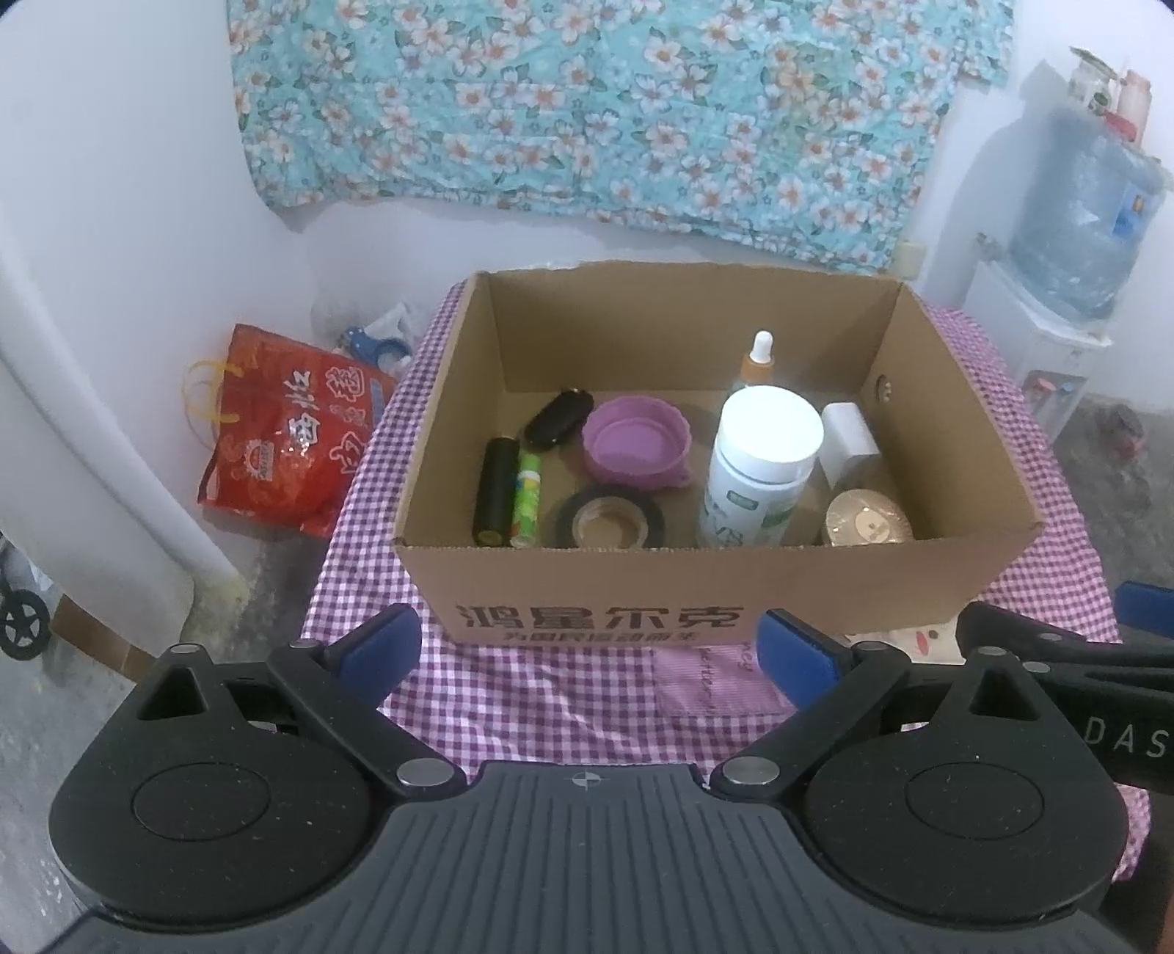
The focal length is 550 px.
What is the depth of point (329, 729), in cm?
6.6
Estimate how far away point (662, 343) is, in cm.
36.3
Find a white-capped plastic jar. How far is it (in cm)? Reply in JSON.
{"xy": [768, 442], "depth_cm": 23.2}
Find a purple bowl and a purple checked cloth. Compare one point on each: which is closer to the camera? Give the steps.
Purple bowl: at (637, 439), depth ≈ 34.3 cm
Purple checked cloth: at (478, 704), depth ≈ 25.8 cm
Compare the depths: 25.8 < 34.3
Answer: purple checked cloth
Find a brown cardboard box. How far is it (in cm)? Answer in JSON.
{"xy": [670, 332], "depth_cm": 35.7}
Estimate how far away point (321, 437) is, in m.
0.680
